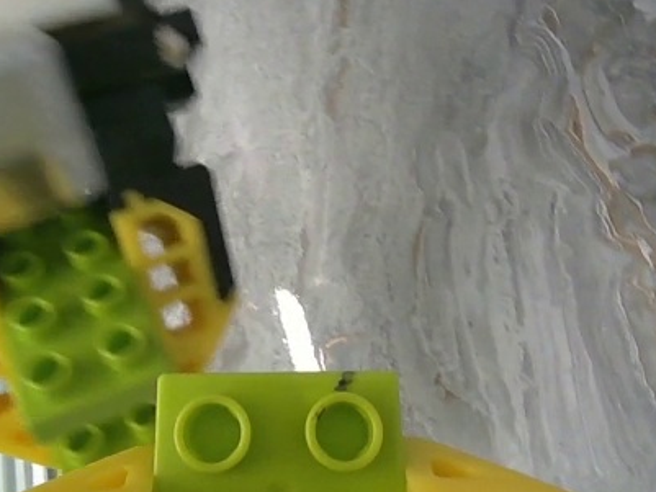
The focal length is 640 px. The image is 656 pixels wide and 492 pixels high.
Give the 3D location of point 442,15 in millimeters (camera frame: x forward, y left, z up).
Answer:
(313, -55, 112)

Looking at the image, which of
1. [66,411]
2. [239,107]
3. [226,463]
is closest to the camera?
[226,463]

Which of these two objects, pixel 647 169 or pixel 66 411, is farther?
pixel 647 169

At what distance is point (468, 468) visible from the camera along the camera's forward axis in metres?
0.08

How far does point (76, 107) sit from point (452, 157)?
22.2cm

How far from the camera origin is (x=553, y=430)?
0.24 meters

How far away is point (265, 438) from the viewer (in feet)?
0.26

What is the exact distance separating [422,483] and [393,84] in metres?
0.26

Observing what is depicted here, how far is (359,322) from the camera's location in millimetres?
286

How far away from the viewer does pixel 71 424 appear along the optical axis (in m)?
0.14

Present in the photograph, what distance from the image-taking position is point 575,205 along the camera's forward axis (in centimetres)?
26.0

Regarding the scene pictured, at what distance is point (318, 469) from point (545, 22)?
263 mm

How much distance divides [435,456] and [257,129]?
278 mm

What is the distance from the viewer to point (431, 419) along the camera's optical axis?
26.1 centimetres

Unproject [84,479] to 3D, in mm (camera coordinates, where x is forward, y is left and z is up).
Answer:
(78, 30, -29)

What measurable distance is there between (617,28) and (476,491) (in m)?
0.25

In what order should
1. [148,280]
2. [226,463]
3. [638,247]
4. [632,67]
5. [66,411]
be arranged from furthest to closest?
[632,67] > [638,247] > [148,280] > [66,411] > [226,463]

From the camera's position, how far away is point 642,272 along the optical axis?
0.24 meters

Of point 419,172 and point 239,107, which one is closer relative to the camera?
point 419,172

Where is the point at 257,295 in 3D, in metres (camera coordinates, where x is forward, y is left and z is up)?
(0.313, 0.035, -0.024)

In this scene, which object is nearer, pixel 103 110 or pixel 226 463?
pixel 226 463

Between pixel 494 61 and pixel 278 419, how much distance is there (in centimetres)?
25.1

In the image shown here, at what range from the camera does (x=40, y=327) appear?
0.14 metres
